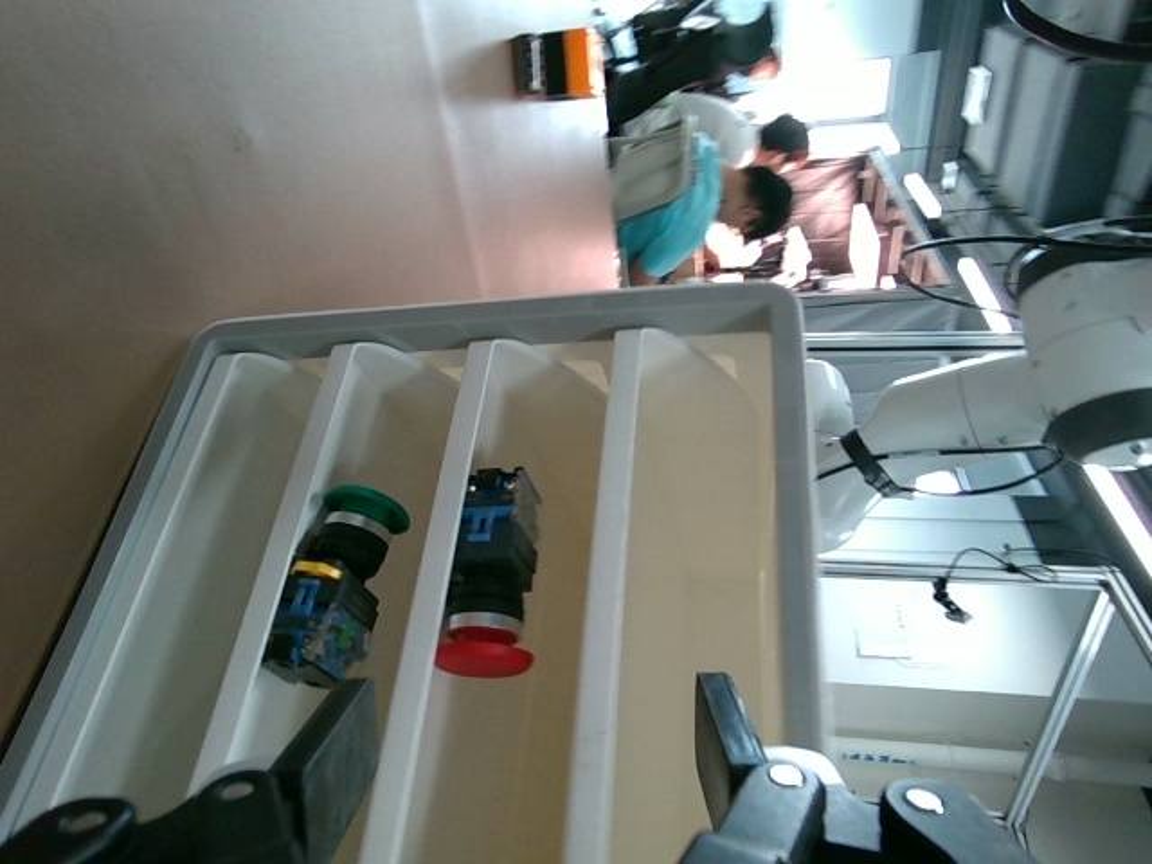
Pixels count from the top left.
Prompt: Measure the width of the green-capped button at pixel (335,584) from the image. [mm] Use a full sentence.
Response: Width-wise, the green-capped button at pixel (335,584) comes in at 37mm.

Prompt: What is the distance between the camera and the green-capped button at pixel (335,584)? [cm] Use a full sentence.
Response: Along the camera's viewing axis, the green-capped button at pixel (335,584) is 27cm out.

